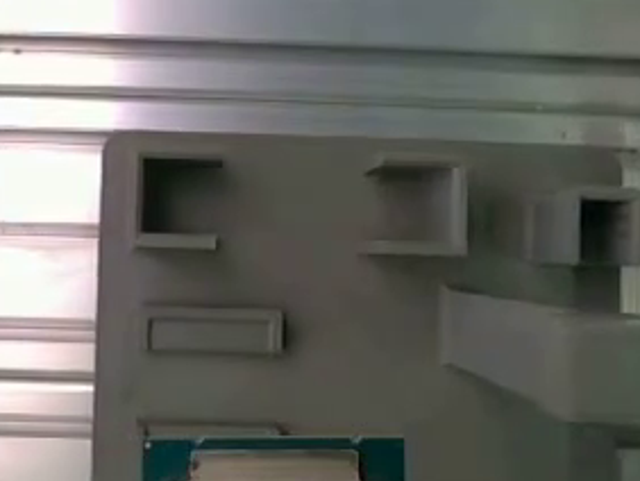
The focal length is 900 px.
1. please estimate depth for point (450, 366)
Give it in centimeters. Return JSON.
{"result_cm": 38.3}
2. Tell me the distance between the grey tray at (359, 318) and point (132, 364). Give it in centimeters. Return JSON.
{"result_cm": 9.5}
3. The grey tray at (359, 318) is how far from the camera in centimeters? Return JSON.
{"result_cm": 37.9}
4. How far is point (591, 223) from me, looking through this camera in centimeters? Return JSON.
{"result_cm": 38.1}
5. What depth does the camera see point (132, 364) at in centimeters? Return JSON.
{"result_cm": 36.4}
